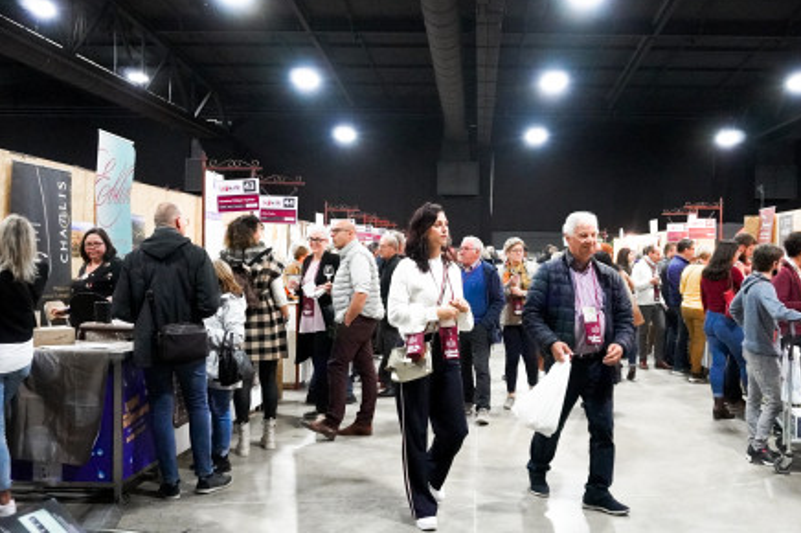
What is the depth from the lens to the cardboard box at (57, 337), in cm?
448.4
